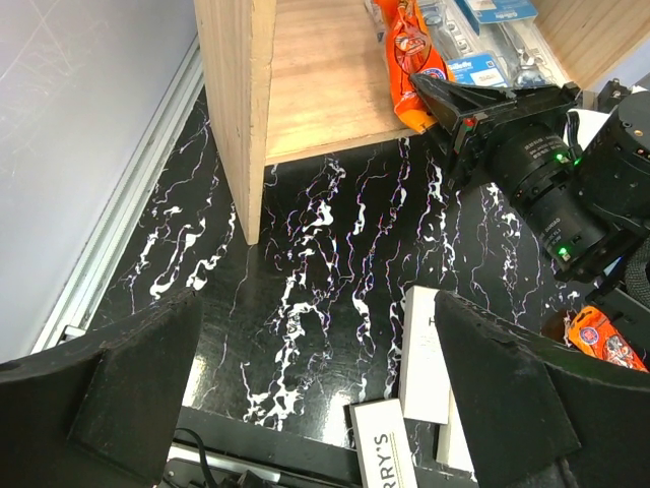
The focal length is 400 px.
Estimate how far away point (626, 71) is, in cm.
70.4
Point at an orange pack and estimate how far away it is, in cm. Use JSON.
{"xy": [411, 55], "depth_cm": 35.1}
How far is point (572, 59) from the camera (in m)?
0.443
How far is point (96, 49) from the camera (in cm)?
43.2
